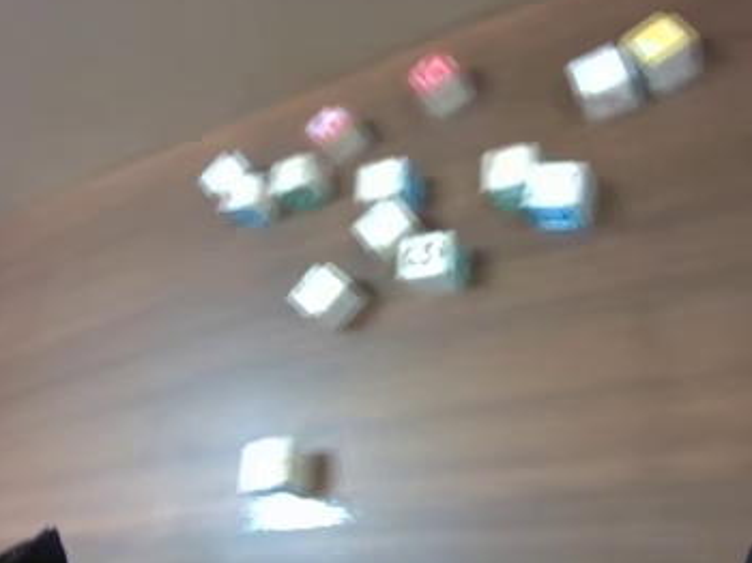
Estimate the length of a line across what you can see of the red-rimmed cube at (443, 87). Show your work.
Actual span ≈ 4.8 cm
Opposite edges: (423, 57), (459, 110)
Span in pixels = √((459 − 423)² + (110 − 57)²) = 64 px
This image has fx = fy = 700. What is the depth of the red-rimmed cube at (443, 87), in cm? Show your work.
Depth = focal length × actual span / span in pixels = 700 × 4.8 / 64 = 52.5 cm
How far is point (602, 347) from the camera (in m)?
0.406
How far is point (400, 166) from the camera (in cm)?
50.0
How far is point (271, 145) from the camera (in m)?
0.627
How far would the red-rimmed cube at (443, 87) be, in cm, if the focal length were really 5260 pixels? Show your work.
Depth = focal length × actual span / span in pixels = 5260 × 4.8 / 64 = 394.5 cm
